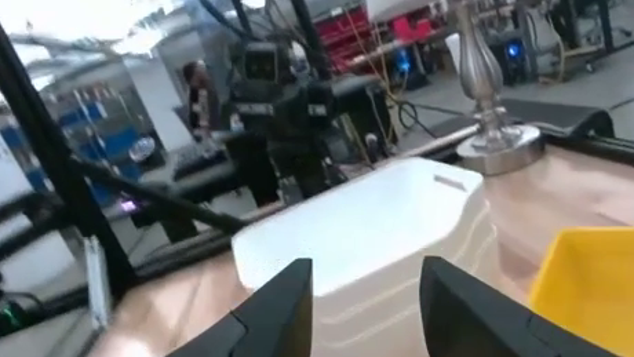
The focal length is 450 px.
Determine whether the spot at pixel [291, 291] is located at a distance greater than 4 centimetres from the camera.

yes

What's the distance to the spot at pixel [79, 55] from the camera position?

369.8 centimetres

Give me the range from the camera to the spot at pixel [131, 75].

384.8 centimetres

Say how far the spot at pixel [291, 291] is from the spot at pixel [302, 113].

52.2 centimetres

